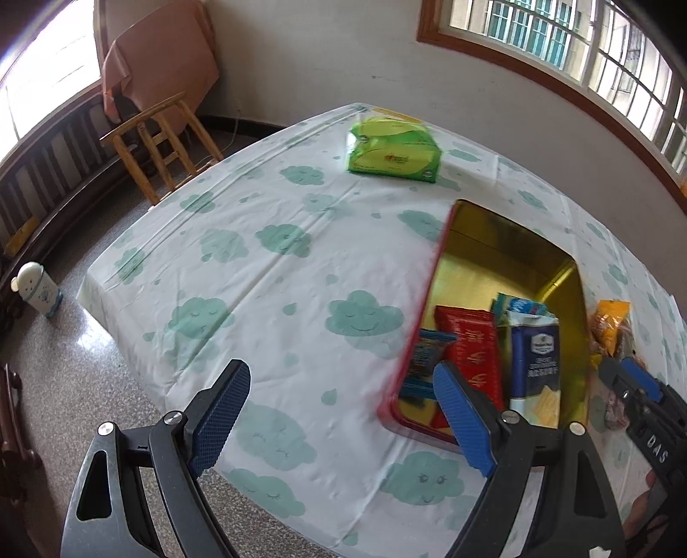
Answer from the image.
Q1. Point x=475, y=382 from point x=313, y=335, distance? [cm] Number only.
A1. 13.8

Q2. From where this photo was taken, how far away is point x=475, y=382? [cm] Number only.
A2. 18.2

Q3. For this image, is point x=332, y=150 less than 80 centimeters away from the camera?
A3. Yes.

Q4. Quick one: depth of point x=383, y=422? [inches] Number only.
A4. 7.1

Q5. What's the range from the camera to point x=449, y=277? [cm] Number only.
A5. 25.6

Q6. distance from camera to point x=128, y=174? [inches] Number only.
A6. 52.6

